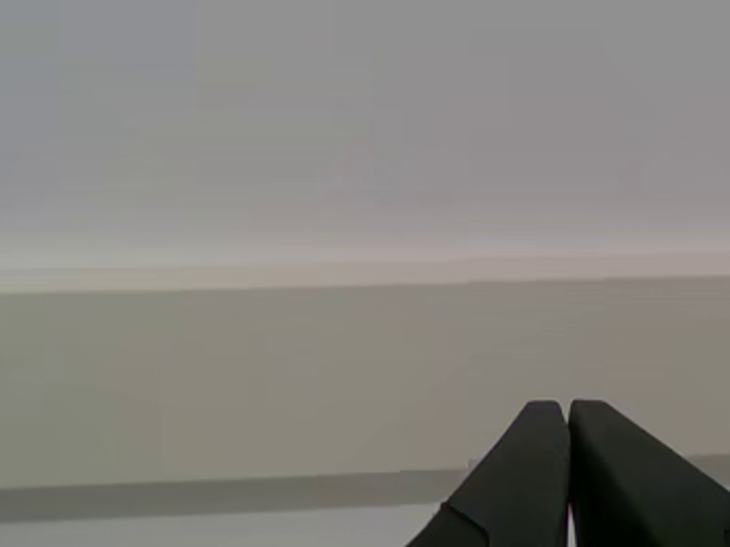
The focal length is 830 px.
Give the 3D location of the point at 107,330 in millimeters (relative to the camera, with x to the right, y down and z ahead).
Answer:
(-141, 32, 479)

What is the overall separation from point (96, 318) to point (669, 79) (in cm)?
33.8

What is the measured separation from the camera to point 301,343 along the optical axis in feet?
1.53

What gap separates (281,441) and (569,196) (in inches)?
8.48

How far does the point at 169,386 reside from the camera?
48.6 centimetres

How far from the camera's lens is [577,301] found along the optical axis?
443 millimetres

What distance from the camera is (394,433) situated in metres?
0.48

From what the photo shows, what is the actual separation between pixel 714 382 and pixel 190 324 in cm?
29.3

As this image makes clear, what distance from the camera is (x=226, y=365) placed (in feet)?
1.56

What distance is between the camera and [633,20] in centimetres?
42.8

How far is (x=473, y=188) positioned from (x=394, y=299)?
7.5 cm

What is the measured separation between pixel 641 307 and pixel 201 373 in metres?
0.25

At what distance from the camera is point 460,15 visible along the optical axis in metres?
0.44

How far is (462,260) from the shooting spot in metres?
0.47

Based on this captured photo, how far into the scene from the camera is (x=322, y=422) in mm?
480

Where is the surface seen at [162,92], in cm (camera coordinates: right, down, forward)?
(-10.7, -9.7, 46.6)

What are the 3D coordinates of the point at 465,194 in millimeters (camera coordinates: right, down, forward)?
(56, -44, 462)

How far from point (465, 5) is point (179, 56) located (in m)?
0.15
